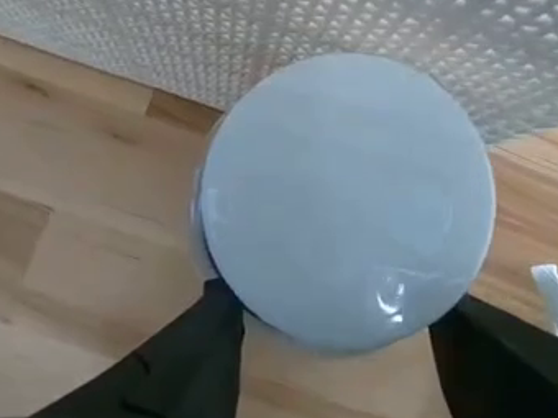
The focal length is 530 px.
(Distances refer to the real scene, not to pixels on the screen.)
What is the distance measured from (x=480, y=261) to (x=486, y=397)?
0.075ft

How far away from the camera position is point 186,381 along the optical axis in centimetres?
6.8

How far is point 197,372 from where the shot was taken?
0.071 metres

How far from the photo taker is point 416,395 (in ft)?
0.670

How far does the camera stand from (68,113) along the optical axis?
0.677ft

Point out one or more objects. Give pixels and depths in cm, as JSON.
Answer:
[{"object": "white-capped bottle", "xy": [347, 199], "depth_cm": 9.1}]

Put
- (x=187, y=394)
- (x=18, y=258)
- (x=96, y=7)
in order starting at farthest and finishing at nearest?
(x=18, y=258) → (x=96, y=7) → (x=187, y=394)

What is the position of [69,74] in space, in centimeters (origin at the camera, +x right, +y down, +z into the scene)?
(-8.1, -5.2, 20.8)

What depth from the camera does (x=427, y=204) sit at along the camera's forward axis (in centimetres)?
9.1

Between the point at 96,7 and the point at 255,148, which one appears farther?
the point at 96,7

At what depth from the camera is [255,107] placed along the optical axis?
9.4 centimetres

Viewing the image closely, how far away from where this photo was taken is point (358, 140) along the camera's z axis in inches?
3.65

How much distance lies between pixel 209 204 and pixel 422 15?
0.164 ft

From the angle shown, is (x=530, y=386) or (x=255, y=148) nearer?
(x=530, y=386)

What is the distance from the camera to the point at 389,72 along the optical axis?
9.4 cm

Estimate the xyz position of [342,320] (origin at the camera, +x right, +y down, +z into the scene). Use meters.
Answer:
(0.011, 0.019, 0.089)

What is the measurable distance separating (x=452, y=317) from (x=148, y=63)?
130 millimetres
